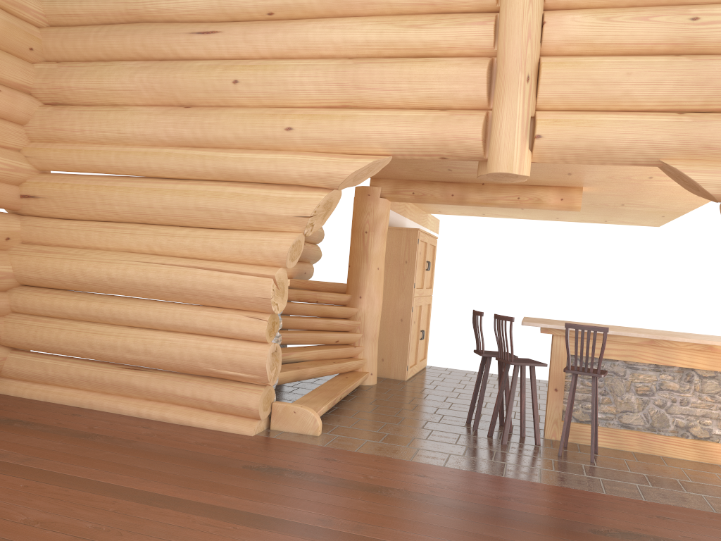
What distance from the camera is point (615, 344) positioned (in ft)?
21.9

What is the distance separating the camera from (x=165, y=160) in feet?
20.9

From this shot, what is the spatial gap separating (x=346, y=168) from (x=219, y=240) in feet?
4.95

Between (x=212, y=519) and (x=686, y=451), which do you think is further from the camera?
(x=686, y=451)

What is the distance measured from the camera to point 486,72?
17.9 feet

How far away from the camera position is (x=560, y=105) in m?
5.39

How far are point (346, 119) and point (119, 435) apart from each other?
3542 mm

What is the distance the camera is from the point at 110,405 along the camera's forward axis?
6.38m

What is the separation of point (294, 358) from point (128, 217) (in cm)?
268

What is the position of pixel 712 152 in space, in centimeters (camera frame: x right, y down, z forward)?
(282, -94, 500)

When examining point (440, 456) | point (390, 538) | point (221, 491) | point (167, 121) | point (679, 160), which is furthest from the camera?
point (167, 121)

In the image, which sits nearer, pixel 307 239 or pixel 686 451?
pixel 686 451

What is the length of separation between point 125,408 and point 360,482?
279cm

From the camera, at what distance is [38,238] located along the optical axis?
6.88m

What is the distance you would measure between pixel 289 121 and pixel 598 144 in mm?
2791

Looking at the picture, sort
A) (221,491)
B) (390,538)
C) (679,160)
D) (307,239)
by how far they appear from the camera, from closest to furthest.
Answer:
(390,538) → (221,491) → (679,160) → (307,239)

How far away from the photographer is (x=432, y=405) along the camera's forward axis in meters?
8.10

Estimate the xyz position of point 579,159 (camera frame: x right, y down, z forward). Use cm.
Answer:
(188, -95, 535)

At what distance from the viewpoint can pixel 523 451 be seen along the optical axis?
6.25 m

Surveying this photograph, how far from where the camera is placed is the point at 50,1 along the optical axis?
6.81m

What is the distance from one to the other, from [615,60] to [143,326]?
509cm

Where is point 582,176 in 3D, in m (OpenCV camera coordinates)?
(2.71, -1.15, 7.62)

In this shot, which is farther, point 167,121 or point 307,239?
point 307,239
